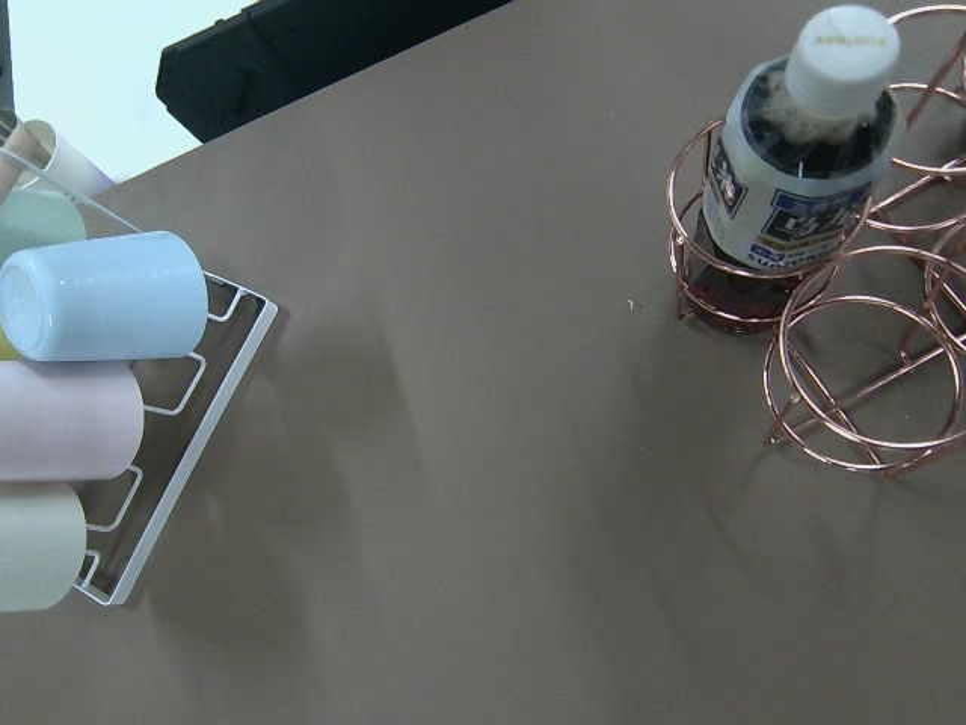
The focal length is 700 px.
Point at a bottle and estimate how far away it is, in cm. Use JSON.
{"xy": [812, 127], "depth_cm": 23.4}
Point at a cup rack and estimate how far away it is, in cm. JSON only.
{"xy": [897, 272], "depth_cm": 40.0}
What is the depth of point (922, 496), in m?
0.36
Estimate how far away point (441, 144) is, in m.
0.50
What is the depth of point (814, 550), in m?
0.37
